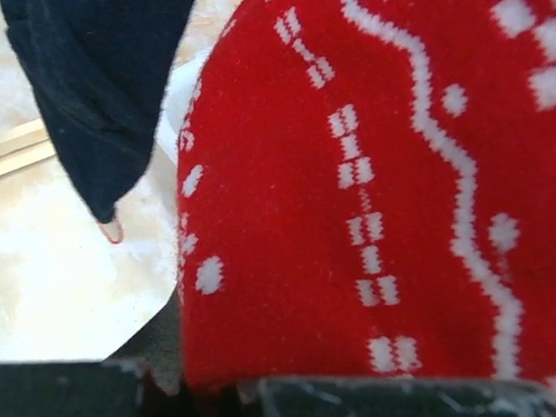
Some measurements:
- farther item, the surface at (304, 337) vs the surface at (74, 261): The surface at (74, 261)
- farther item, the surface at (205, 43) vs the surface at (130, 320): The surface at (205, 43)
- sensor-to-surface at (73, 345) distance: 34 cm
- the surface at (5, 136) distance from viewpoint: 35 cm
